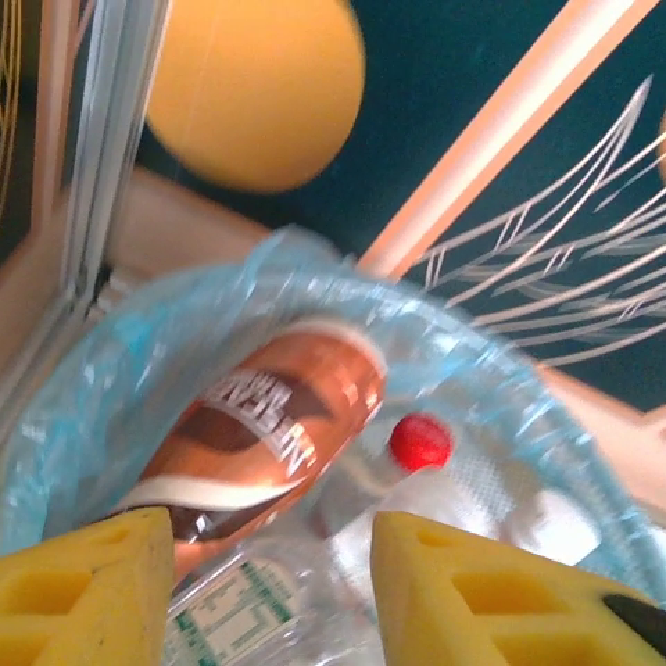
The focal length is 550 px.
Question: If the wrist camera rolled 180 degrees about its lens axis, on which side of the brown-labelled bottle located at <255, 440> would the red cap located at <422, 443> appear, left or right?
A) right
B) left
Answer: B

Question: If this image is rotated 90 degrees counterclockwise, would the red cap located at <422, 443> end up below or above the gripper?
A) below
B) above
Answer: B

